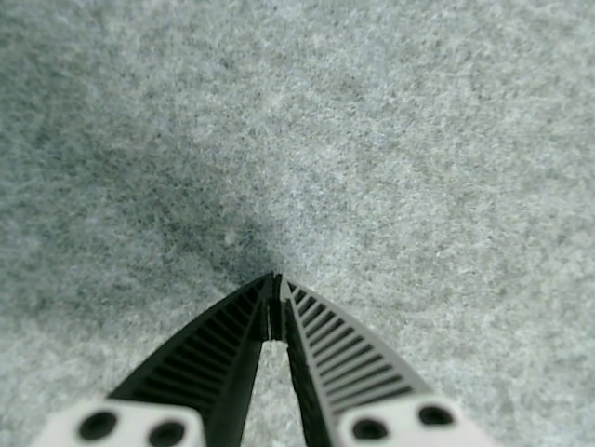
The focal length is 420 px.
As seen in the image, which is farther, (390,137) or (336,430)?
(390,137)

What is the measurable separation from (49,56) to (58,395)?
0.300ft

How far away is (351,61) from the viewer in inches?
4.58

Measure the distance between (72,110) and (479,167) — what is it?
0.114 meters

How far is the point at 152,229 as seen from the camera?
11.6 cm

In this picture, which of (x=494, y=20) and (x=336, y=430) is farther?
(x=494, y=20)

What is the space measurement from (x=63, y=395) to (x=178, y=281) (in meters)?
0.045

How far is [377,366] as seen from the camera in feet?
0.281

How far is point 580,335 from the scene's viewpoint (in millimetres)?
131

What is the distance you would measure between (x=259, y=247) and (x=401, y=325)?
1.87 inches

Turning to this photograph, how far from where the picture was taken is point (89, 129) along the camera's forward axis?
0.370ft

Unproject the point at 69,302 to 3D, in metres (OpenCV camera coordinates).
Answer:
(-0.061, 0.023, 0.116)

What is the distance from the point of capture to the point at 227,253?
0.386ft

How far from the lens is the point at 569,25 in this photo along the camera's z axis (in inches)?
4.78

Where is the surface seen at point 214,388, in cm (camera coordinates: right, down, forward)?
(-1.5, 3.4, 8.5)

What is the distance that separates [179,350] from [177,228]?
36 mm

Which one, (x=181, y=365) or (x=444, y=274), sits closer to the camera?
(x=181, y=365)

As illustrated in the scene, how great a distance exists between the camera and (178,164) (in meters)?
0.115

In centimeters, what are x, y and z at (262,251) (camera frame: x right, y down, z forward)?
(-0.8, 0.9, 11.8)

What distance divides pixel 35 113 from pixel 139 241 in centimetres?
4.3

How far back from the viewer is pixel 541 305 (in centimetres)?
12.8
